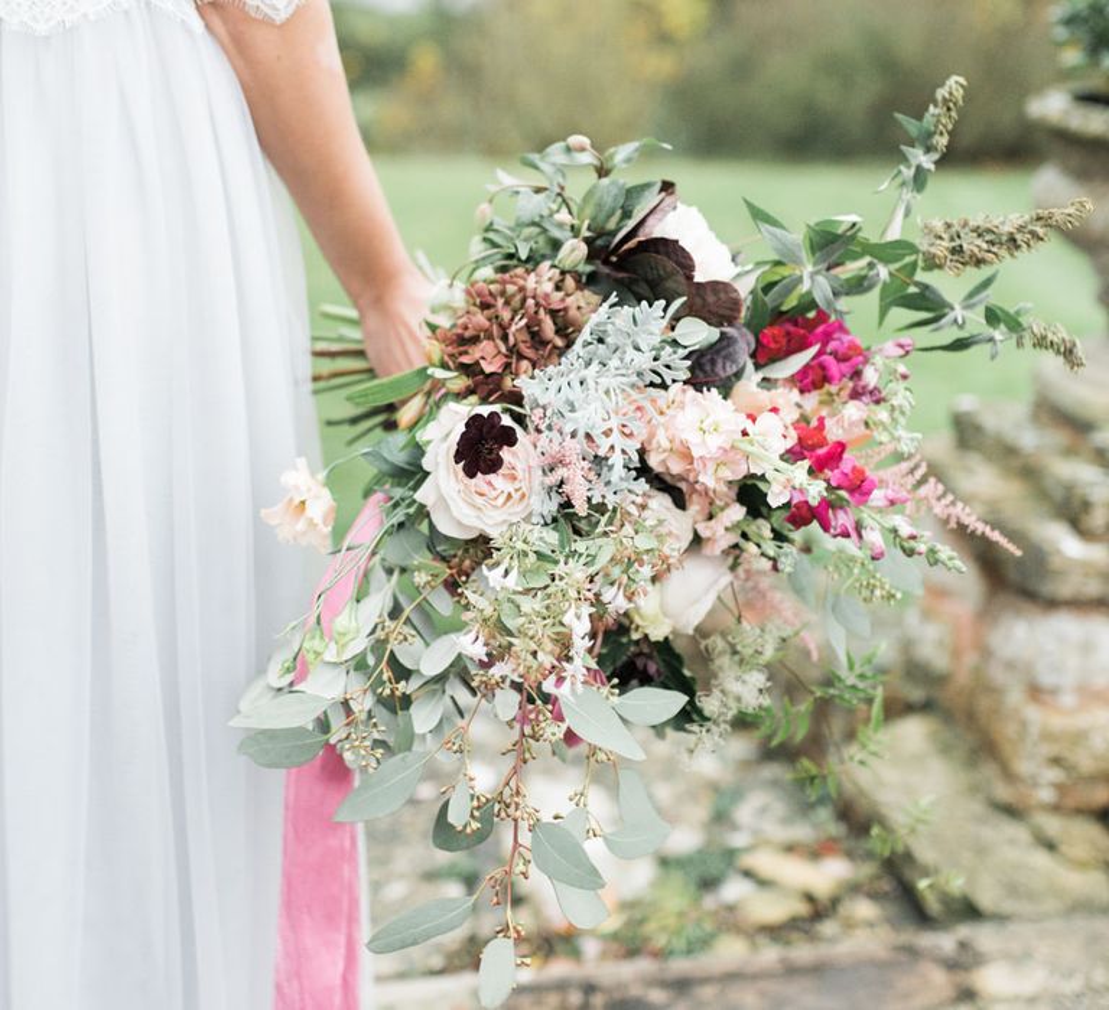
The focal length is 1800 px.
Is the tall flower spike at pixel x=994, y=235 more than 0.06 m wide, edge to edge?

No

Report the longest visible dimension of the weathered stone at pixel x=799, y=872.

0.13 m

What's the white rose at pixel x=481, y=489's width?

0.08 m

